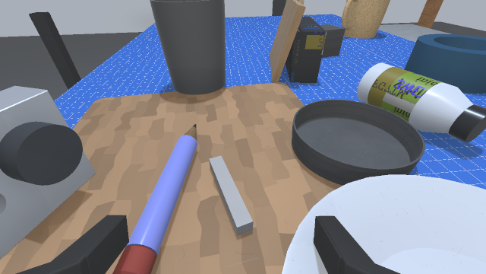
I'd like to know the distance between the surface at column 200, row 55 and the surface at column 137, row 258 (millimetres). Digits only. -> 217
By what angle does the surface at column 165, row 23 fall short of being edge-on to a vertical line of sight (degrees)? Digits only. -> 2
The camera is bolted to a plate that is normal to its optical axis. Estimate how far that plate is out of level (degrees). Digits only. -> 53
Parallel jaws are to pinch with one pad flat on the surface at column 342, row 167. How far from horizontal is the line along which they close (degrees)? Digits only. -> 2
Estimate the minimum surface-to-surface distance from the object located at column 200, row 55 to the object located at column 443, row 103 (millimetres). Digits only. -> 167
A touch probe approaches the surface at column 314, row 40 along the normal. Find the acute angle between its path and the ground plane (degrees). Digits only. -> 0
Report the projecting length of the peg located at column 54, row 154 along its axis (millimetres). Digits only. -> 14
